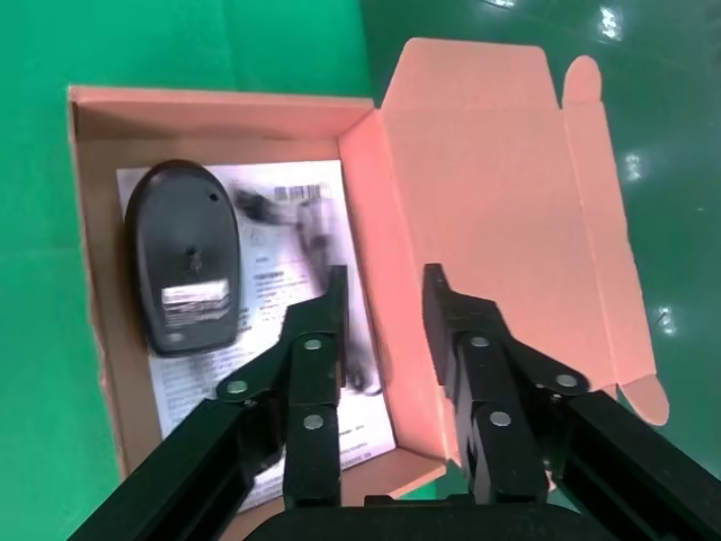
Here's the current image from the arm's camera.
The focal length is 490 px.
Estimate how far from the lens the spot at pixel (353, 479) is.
0.308 meters

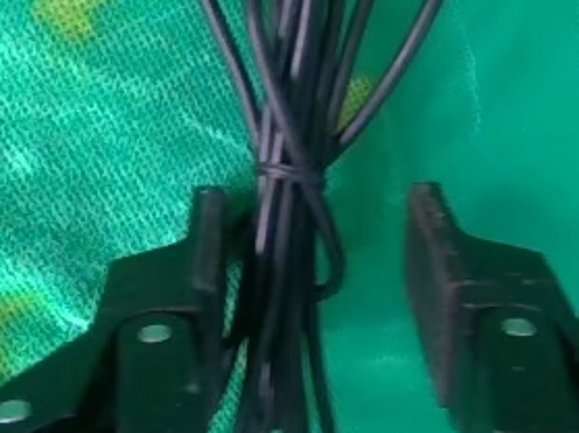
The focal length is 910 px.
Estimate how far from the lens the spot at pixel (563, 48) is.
0.183 meters

